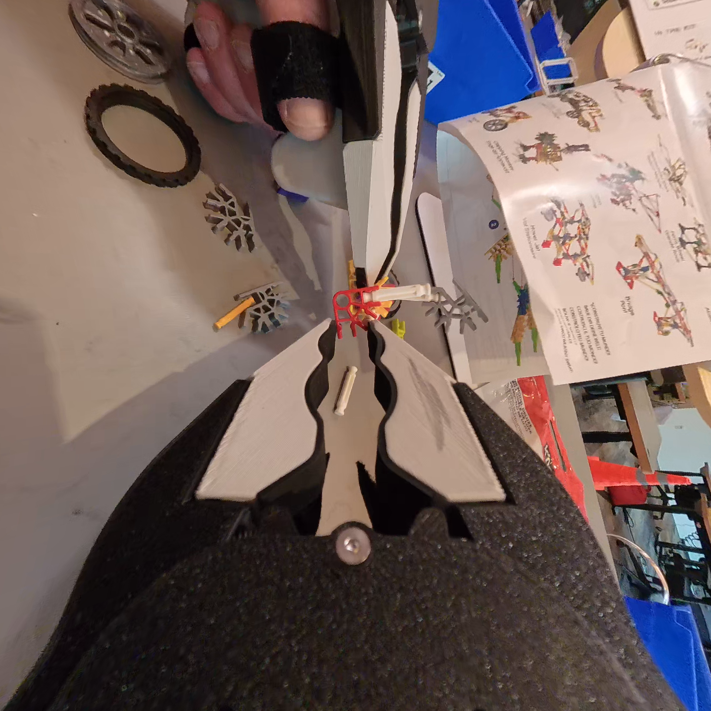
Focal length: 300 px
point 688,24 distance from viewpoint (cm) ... 21.7
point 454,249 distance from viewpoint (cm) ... 22.7
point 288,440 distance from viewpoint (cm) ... 7.5
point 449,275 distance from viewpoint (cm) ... 31.5
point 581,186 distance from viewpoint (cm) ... 15.6
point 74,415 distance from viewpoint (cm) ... 10.8
